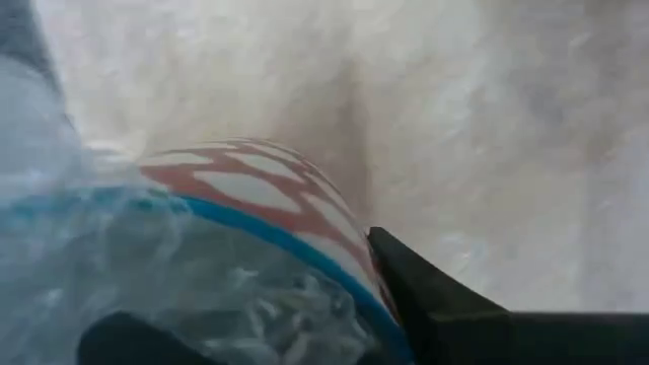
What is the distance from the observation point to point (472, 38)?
13.5cm

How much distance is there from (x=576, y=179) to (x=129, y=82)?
0.212m

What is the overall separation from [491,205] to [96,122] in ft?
0.650

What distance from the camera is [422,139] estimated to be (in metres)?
0.148

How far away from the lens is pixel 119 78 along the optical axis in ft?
0.521

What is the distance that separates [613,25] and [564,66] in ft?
0.069

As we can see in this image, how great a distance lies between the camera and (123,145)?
0.167 m

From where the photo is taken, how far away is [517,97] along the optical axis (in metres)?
0.139

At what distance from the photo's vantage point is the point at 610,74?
0.132 metres

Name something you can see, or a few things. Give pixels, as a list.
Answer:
- mug (258,188)

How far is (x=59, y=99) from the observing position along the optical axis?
6.57 inches

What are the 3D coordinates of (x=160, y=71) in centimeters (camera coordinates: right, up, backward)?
(-7.8, 5.4, -15.5)

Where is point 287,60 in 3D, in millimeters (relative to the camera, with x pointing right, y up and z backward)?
(-17, 56, -147)

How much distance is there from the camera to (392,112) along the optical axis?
147 millimetres

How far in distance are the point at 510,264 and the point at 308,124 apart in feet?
0.384
